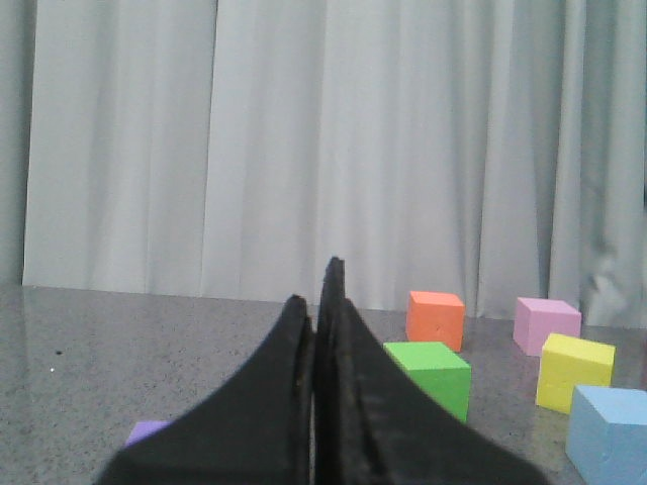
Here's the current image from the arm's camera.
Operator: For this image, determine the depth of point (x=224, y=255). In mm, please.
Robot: The depth is 796 mm.
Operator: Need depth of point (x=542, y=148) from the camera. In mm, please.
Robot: Point (x=542, y=148) sits about 768 mm away.
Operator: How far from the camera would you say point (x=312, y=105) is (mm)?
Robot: Depth: 786 mm.
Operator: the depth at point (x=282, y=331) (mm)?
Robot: 101 mm, roughly.
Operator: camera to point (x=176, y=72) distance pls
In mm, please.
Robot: Its depth is about 775 mm.
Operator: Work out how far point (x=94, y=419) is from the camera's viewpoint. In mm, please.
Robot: It's about 427 mm away.
